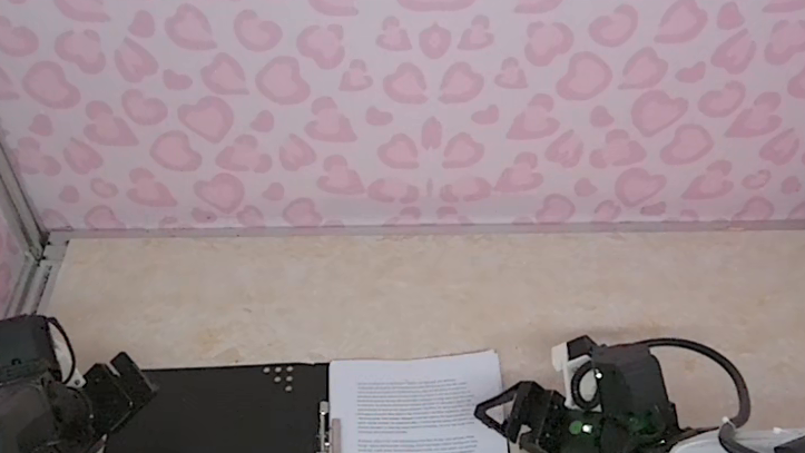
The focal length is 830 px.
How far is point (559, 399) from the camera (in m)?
0.90
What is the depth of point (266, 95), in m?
1.10
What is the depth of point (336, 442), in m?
0.99
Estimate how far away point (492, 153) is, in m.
1.17
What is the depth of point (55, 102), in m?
1.10
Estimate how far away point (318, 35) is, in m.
1.03
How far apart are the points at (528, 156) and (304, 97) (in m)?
0.32
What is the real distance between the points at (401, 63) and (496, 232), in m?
0.30
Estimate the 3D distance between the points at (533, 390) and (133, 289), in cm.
60.3
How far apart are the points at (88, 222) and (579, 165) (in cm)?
73.5
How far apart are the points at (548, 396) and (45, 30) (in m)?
0.74
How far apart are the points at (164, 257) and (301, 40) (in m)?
0.39
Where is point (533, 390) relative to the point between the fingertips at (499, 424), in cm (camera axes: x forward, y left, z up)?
-8.3, -2.6, 4.9
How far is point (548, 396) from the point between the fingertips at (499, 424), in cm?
11.0
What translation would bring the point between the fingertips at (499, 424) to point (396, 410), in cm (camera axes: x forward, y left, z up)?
4.8, 12.0, 1.1
